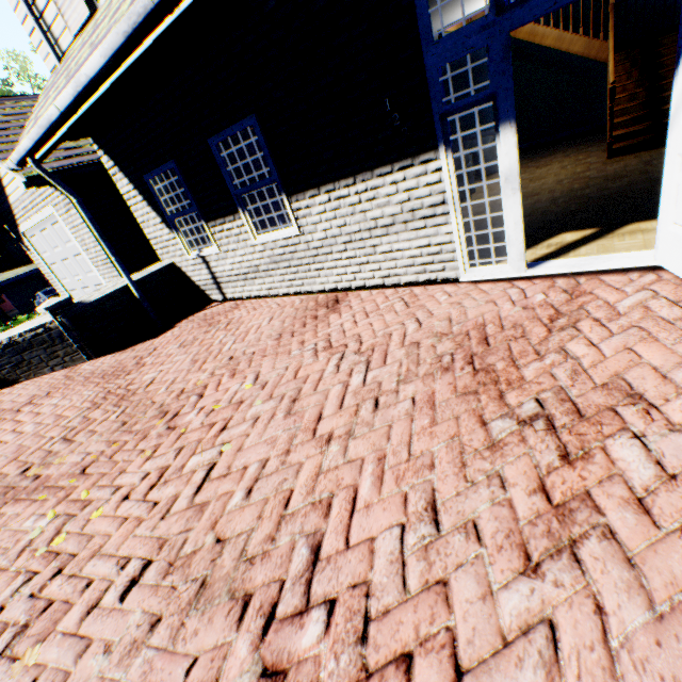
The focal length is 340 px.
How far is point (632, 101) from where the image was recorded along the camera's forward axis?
711 cm

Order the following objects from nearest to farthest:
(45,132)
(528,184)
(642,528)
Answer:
1. (642,528)
2. (45,132)
3. (528,184)

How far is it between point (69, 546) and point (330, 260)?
4228 millimetres

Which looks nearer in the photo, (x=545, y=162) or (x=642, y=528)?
(x=642, y=528)

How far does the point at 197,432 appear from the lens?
3273 mm

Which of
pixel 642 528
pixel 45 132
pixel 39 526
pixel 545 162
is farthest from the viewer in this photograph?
pixel 545 162

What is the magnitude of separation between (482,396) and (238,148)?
16.6 ft

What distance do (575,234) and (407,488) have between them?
4040mm

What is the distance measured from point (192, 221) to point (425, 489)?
664 centimetres

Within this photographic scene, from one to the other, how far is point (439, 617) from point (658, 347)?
239cm

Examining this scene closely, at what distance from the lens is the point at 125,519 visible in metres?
2.55

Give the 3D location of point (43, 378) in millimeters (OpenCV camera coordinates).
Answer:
(-5104, 648, 5844)

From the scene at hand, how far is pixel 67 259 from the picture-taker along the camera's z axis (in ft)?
33.4

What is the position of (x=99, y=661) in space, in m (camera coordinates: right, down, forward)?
(-1.23, 1.63, 1.74)

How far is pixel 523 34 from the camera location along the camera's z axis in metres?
8.28

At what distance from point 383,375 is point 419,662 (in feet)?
6.68

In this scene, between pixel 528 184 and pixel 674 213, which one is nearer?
pixel 674 213

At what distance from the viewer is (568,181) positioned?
6.35m

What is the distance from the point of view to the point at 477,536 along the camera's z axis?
1.73 meters

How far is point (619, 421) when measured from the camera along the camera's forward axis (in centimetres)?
204

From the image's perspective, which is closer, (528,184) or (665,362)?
(665,362)

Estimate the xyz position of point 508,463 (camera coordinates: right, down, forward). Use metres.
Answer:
(1.00, 0.73, 2.03)

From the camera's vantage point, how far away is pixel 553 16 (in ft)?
30.6
